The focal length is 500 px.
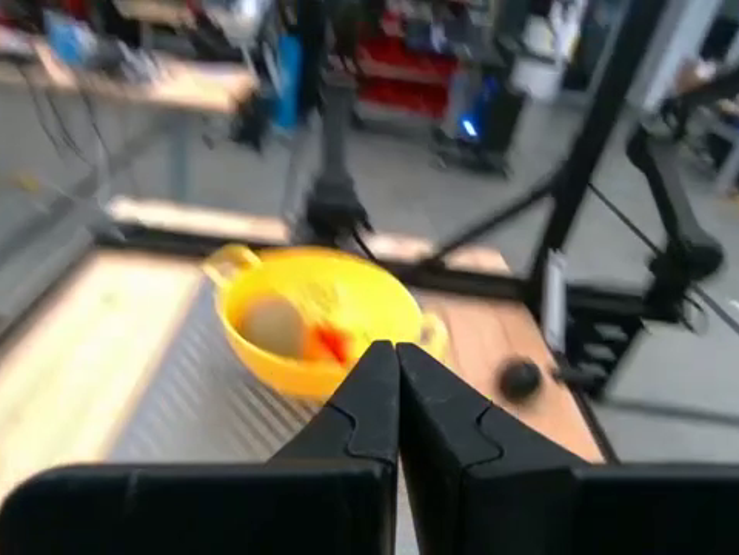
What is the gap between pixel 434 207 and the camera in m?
3.355

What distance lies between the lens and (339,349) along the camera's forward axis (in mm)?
397

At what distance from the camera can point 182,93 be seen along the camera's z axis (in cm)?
193.4

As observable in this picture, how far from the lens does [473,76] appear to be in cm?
394.7

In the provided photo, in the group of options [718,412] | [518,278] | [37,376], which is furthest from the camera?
[718,412]

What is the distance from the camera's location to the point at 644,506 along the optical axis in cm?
3.5

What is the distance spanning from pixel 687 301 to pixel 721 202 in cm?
460.1

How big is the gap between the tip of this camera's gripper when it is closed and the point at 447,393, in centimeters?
3.1

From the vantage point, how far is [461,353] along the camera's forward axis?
28.33 inches

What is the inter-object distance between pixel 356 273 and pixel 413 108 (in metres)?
4.347

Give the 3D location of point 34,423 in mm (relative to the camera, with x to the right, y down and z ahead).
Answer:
(-346, 150, 495)

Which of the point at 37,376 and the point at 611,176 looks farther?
the point at 611,176

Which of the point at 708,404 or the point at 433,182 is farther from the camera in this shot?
the point at 433,182

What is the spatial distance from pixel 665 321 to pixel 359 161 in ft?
10.581

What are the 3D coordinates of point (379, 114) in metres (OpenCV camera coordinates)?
(0.086, -1.474, 4.540)

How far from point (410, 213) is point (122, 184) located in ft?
5.732

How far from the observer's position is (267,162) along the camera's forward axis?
3.591 meters

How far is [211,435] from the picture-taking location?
342 mm

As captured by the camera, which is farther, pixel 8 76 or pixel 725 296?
pixel 725 296

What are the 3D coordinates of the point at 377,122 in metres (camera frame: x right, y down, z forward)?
(0.073, -1.407, 4.552)

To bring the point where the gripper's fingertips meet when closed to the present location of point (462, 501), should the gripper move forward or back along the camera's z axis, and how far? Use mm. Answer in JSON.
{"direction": "back", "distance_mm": 48}

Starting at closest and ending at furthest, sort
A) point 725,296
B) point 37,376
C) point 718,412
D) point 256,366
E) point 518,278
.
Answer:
point 256,366 → point 37,376 → point 518,278 → point 718,412 → point 725,296

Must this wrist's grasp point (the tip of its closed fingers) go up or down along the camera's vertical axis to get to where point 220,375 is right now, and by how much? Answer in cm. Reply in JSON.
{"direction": "down", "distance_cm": 5.8}

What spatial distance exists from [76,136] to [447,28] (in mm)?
2703

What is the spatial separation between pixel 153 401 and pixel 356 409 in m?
0.332

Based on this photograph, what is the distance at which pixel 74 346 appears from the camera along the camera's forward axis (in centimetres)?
59.9

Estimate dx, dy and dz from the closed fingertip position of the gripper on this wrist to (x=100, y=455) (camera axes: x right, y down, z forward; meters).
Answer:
(-0.272, 0.156, 0.370)
